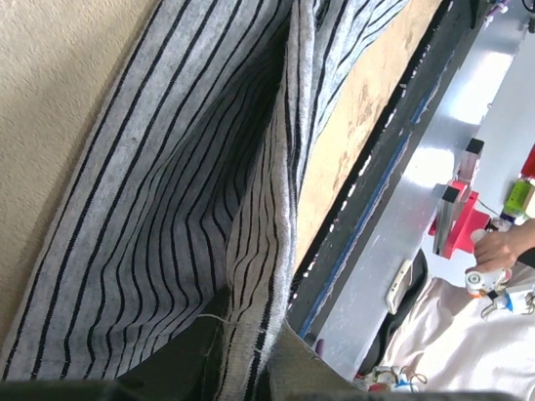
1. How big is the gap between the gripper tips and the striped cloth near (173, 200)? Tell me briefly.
4.3 centimetres away.
